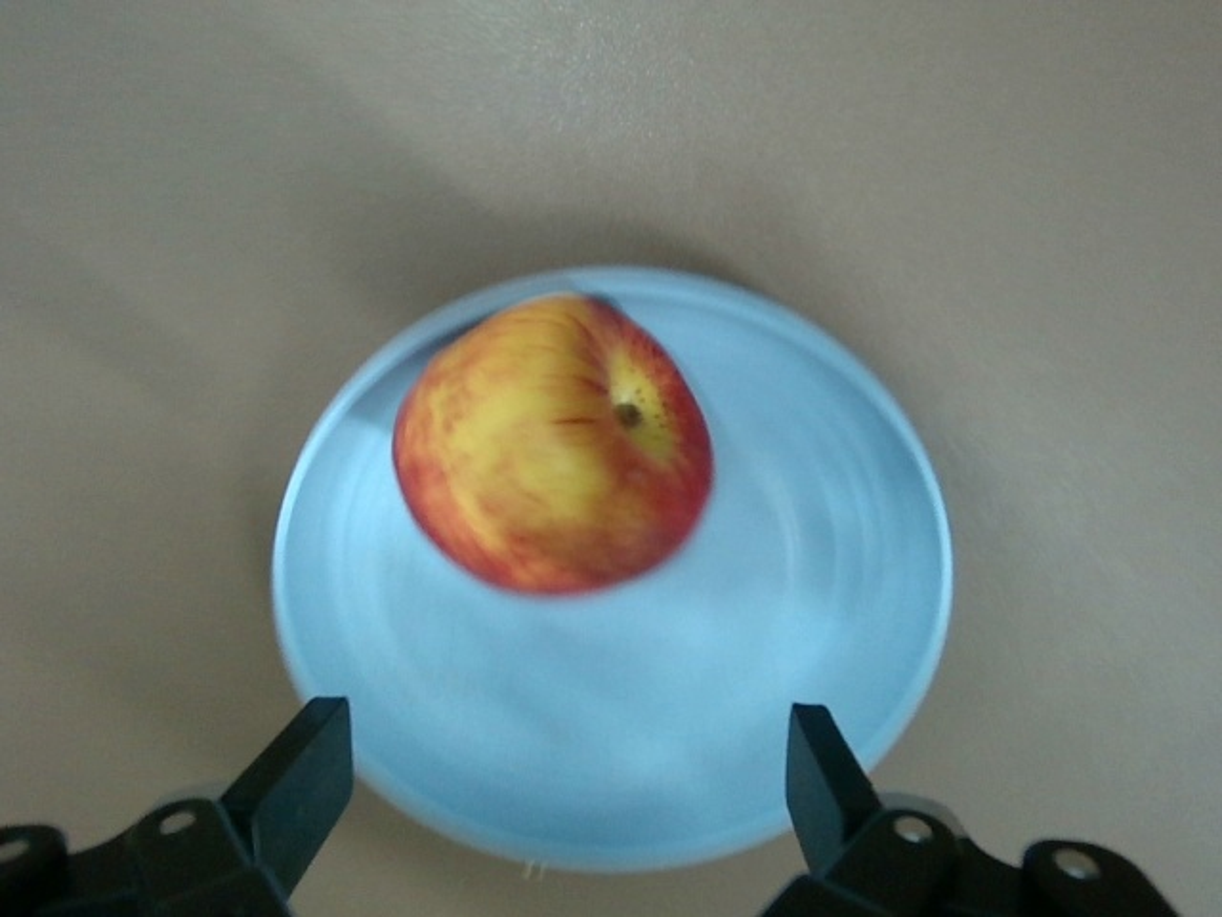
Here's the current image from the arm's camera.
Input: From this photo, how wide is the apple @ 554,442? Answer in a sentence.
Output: The estimated width of the apple @ 554,442 is 6.8 centimeters.
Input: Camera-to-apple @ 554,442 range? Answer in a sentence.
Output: From the viewpoint of this photo, the apple @ 554,442 is 14.8 centimeters away.
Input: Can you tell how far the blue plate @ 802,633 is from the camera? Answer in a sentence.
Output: From where the picture was taken, the blue plate @ 802,633 is about 25.0 centimeters away.
